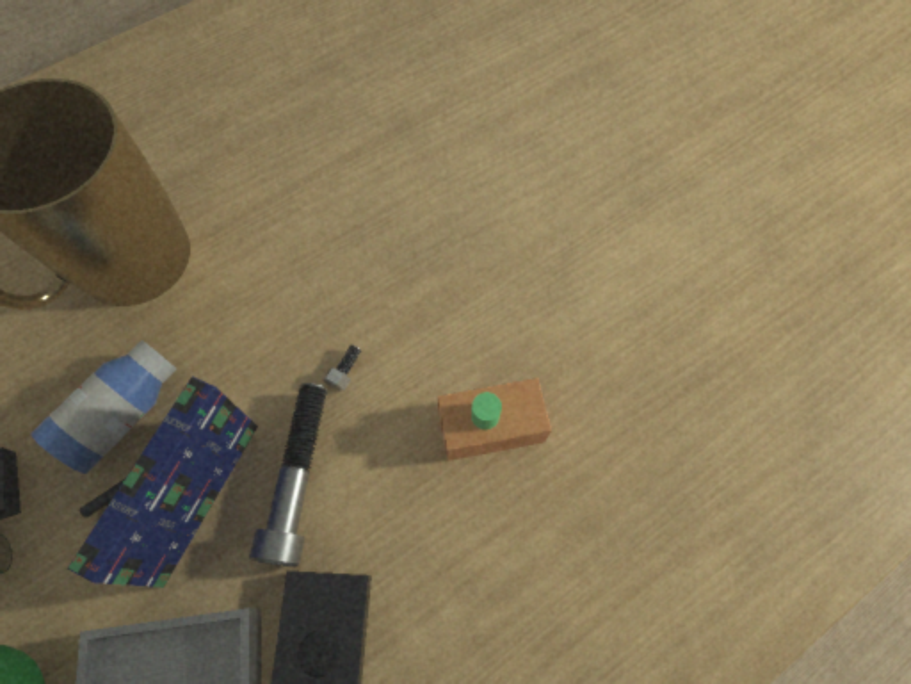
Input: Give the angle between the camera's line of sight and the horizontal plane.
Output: ~67 deg
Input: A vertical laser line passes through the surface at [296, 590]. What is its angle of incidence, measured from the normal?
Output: ~0 deg
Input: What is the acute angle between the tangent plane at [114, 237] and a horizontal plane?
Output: ~89 deg
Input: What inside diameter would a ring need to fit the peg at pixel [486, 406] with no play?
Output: ~1.8 cm
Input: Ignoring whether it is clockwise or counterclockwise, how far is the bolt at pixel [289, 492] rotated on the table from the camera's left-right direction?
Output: ~82 deg
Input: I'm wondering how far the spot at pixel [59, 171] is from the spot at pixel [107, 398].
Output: ~17.3 cm
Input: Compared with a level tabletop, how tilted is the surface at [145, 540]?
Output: ~90 deg
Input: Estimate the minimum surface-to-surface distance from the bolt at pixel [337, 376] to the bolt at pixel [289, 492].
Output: ~0.5 cm
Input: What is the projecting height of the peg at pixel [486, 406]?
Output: ~2.2 cm
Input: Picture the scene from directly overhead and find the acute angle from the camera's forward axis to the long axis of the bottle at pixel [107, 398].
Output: ~36 deg
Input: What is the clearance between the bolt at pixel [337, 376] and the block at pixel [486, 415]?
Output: ~6.4 cm
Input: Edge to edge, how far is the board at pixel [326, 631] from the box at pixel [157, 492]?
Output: ~7.0 cm
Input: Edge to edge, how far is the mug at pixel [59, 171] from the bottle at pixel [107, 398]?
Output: ~4.2 cm
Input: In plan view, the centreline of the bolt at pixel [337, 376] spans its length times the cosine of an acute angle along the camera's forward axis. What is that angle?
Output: ~26 deg
